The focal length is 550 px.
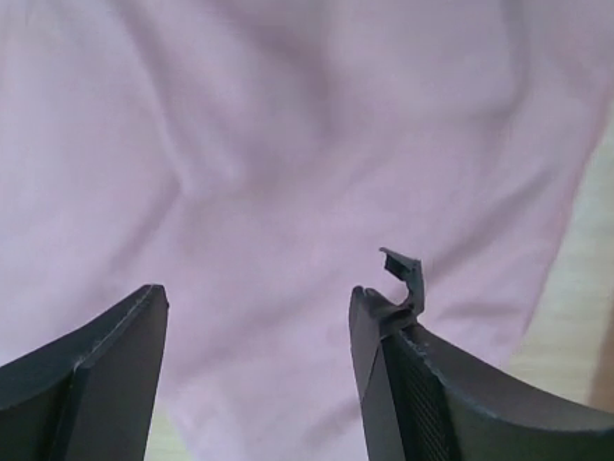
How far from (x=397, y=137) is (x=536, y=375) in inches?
5.88

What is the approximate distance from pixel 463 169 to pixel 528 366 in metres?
0.12

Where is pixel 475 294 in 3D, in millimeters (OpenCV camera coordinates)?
(85, 32, 283)

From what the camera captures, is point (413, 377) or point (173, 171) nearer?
point (413, 377)

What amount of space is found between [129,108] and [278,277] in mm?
115

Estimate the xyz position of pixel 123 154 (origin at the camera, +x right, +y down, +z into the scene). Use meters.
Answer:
(-0.095, -0.039, 0.276)

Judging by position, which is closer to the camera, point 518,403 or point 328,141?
point 518,403

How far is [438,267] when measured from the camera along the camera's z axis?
279 mm

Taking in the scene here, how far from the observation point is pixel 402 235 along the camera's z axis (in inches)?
10.82

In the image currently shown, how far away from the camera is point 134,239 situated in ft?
0.97

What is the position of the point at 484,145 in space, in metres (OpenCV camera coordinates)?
(0.080, -0.038, 0.253)

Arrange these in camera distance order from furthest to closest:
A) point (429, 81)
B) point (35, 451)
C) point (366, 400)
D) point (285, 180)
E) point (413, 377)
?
1. point (285, 180)
2. point (429, 81)
3. point (366, 400)
4. point (413, 377)
5. point (35, 451)

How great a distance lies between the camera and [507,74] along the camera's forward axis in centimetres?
24.0

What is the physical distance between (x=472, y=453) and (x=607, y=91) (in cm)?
21.9

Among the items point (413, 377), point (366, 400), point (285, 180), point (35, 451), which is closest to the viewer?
point (35, 451)

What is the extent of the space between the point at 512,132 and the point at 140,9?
0.579 ft

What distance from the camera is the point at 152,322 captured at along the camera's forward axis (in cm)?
13.3

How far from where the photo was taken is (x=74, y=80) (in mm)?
260

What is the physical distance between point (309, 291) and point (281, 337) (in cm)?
3.4

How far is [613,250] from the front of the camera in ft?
0.87

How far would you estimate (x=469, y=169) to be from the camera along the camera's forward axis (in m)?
0.26

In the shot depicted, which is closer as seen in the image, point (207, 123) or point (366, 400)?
point (366, 400)

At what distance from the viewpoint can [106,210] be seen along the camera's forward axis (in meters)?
0.29
